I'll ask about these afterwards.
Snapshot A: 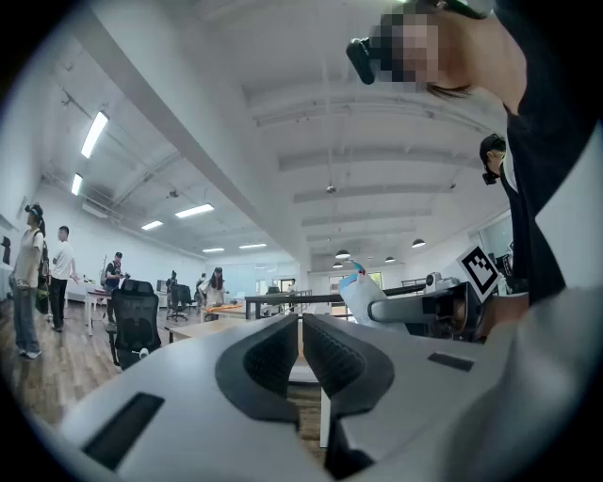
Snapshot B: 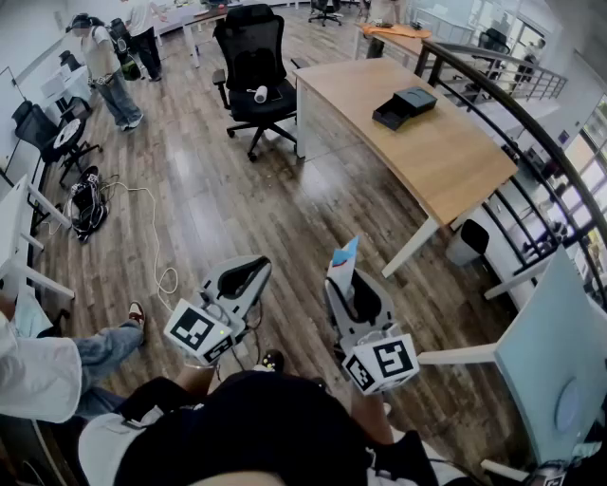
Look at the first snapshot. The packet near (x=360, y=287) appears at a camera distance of 18 centimeters.
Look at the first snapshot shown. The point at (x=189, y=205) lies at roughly 404 centimeters from the camera.
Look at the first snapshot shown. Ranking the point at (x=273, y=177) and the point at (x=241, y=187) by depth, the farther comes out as the point at (x=273, y=177).
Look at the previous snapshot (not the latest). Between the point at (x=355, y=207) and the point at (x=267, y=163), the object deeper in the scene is the point at (x=355, y=207).
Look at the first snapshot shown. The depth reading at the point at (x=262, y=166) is 219 centimeters.
